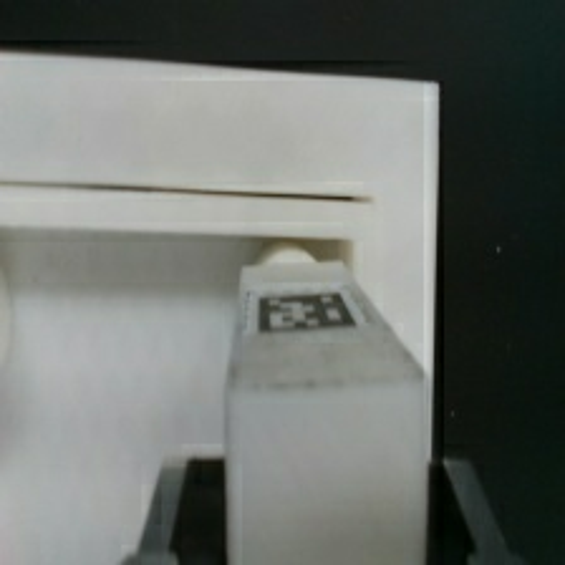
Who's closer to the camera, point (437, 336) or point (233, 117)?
Point (233, 117)

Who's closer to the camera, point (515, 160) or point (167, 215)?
Point (167, 215)

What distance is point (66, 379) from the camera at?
149 millimeters

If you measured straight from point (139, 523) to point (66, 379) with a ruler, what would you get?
41 millimeters

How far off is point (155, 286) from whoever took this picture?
149 millimeters

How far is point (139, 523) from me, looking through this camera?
154 millimeters

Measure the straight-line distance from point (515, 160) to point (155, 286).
143 millimeters

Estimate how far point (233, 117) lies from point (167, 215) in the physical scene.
26 millimeters

